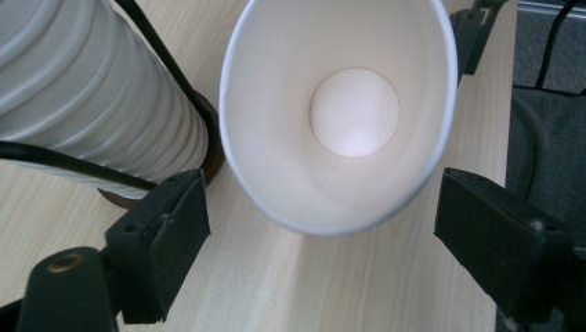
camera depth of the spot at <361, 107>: 15 centimeters
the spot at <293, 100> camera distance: 14 centimeters
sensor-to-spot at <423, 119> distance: 11 centimeters
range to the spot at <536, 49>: 94 centimeters
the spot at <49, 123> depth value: 11 centimeters
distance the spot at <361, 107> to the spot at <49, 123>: 13 centimeters
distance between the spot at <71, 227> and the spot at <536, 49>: 125 centimeters
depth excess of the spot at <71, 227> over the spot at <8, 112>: 13 centimeters
